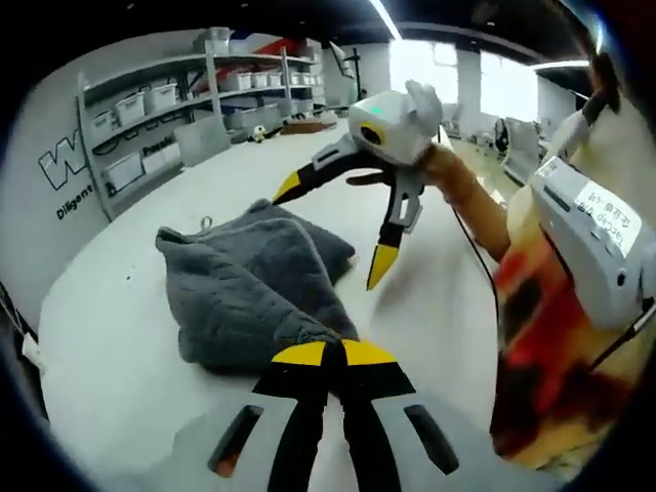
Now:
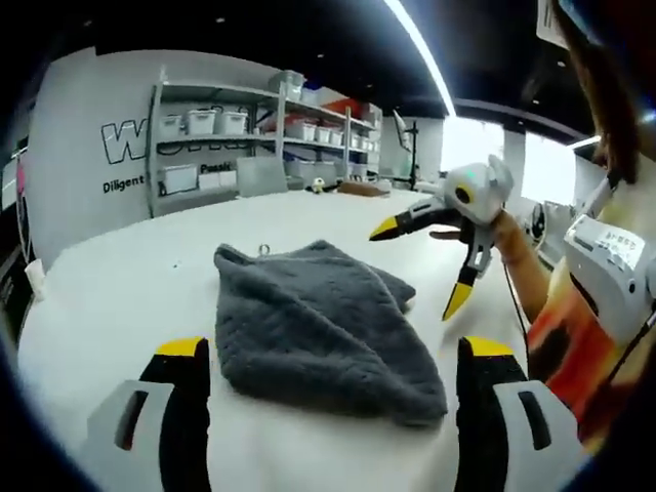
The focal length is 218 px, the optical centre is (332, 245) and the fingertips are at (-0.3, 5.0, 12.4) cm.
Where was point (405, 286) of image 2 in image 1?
[342, 245]
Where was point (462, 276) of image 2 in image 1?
[384, 235]
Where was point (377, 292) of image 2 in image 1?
[306, 260]
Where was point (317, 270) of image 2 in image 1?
[253, 240]
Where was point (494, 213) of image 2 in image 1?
[420, 151]
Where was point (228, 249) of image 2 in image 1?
[167, 231]
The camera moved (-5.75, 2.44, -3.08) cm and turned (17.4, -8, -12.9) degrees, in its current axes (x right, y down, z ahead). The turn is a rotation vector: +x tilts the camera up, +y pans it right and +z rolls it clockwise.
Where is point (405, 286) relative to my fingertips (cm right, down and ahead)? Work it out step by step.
Same point in image 1: (342, 245)
Lens distortion: too large to triangulate
Estimated depth ≈ 30.8 cm
Right of the camera ≈ 10.9 cm
Down from the camera ≈ 6.1 cm
From the fingertips = (right, down, depth) - fingertips = (10.9, 6.1, 30.8) - (-0.3, 5.0, 12.4) = (11.2, 1.1, 18.4) cm
Would closing now pinch that exact spot? no
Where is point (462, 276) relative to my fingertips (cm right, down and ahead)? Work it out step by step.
Same point in image 1: (384, 235)
Lens distortion: too large to triangulate
Estimated depth ≈ 22.3 cm
Right of the camera ≈ 15.5 cm
Down from the camera ≈ 3.6 cm
From the fingertips = (right, down, depth) - fingertips = (15.5, 3.6, 22.3) - (-0.3, 5.0, 12.4) = (15.8, -1.4, 9.9) cm
Would closing now pinch that exact spot? no
